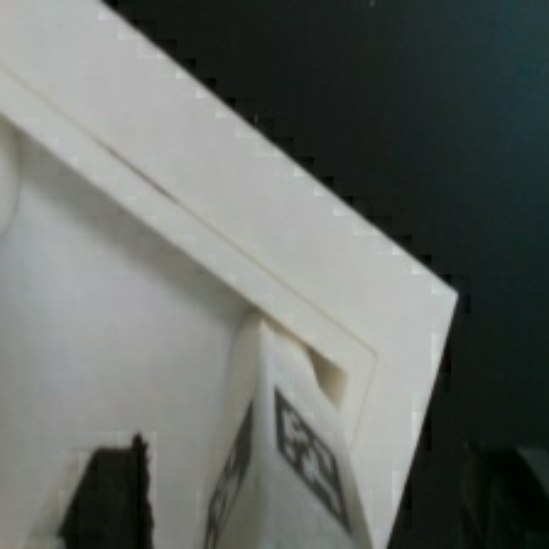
So how far away from us is the surface at [133, 89] in this picture? Answer in a sentence.

As far as I can tell, the surface at [133, 89] is 4.4 in from the camera.

Please verify whether the lens is less than 11 in from the surface at [430, 334]. (Y/N)

Y

From this vantage point, how far off is the surface at [454, 25]? Answer in a sentence.

Relative to the camera, the surface at [454, 25] sits at a depth of 5.8 in.

Which is nearer to us in this shot, the surface at [79, 104] or the surface at [18, 417]? Answer in a sentence.

From the camera's viewpoint, the closer of the surface at [79, 104] and the surface at [18, 417] is the surface at [79, 104].

If you stretched a string from the surface at [133, 89] straight to the surface at [23, 248], how long would it be? Answer in a sentence.

The distance of the surface at [133, 89] from the surface at [23, 248] is about 2.4 in.

What's the 3D distance the surface at [33, 234] to the surface at [79, 104]? Answer in a sentence.

Taking depth into account, the surface at [33, 234] and the surface at [79, 104] are 1.8 in apart.

how far away is the surface at [33, 234] from the camera in this shot
Answer in a sentence.

The camera sees the surface at [33, 234] at a depth of 5.5 in.

Checking: how far is the surface at [23, 248] from my camera right now? Answer in a sentence.

The distance between the camera and the surface at [23, 248] comes out to 5.5 in.

